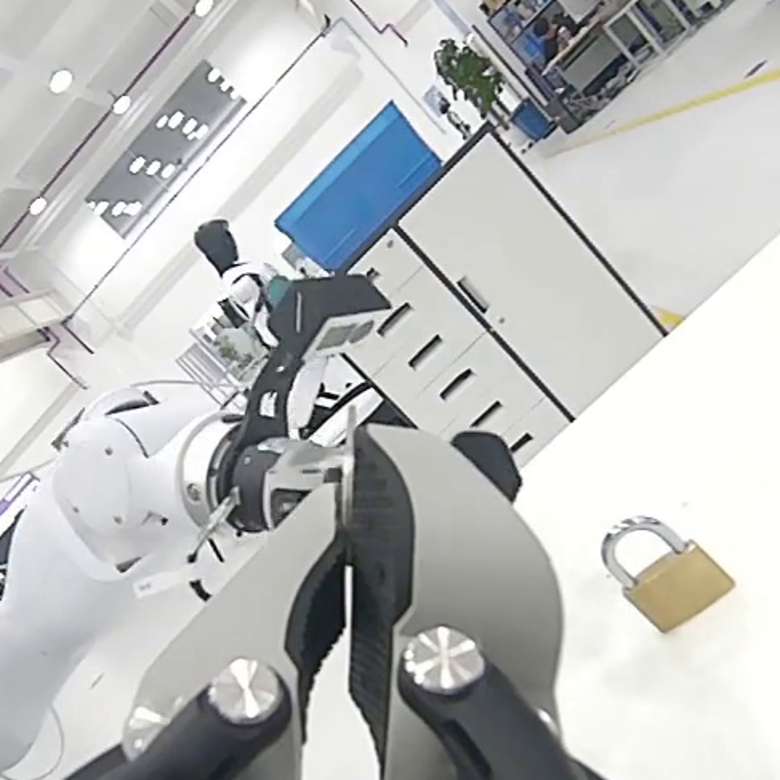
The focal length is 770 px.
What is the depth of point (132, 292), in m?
5.899
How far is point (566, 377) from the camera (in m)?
1.883
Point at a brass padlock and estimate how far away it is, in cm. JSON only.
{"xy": [684, 580], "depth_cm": 37.4}
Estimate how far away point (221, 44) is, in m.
5.831
